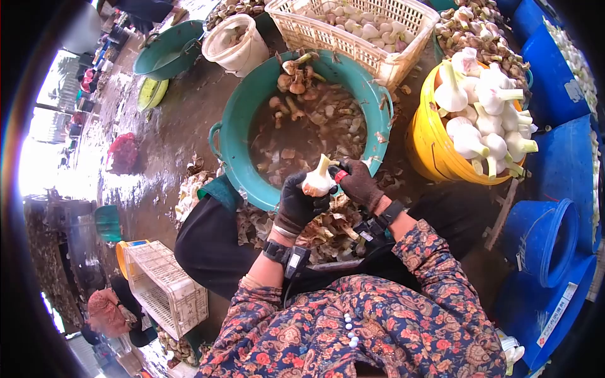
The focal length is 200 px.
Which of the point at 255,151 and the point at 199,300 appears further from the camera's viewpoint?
the point at 199,300

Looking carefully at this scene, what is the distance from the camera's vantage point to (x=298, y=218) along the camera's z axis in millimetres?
386

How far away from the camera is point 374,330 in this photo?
0.186 metres

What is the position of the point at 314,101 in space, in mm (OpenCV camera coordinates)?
(-16, -316, 636)

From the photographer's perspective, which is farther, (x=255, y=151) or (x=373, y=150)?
(x=255, y=151)

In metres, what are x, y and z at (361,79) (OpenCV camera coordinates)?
(0.133, -0.347, 0.523)

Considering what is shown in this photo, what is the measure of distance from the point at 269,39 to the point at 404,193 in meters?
0.973

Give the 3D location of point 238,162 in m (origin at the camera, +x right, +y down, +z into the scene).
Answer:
(-0.277, -0.101, 0.626)

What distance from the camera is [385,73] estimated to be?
18.85 inches

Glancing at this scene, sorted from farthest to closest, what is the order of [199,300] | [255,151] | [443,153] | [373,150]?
[199,300], [255,151], [373,150], [443,153]

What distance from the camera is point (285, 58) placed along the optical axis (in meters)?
0.544

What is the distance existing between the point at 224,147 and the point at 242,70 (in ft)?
1.277

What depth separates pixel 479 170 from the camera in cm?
26.6

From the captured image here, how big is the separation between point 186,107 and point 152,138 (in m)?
0.413

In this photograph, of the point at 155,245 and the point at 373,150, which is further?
the point at 155,245

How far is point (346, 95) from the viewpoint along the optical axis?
628 mm

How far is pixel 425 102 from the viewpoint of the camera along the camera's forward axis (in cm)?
33.0

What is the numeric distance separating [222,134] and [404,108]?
0.673 m

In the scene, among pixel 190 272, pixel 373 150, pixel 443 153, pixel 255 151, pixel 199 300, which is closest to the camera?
pixel 443 153

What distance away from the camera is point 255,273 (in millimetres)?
347

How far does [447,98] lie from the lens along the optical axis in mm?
264

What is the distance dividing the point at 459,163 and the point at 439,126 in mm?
83

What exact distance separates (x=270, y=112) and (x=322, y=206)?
46.0 centimetres
